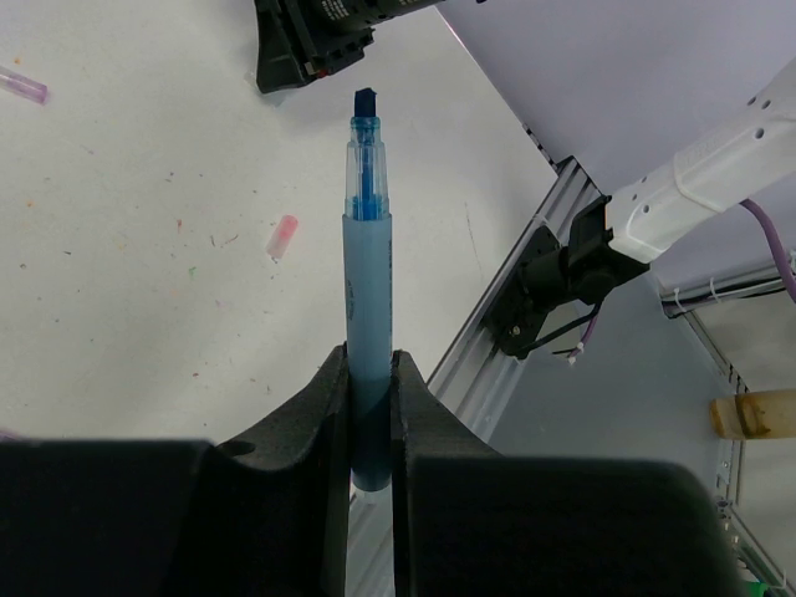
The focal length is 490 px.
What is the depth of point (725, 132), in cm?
36.9
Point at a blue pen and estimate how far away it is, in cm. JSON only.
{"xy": [366, 220], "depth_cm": 10.2}
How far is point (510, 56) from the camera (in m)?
0.719
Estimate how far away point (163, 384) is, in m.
0.335
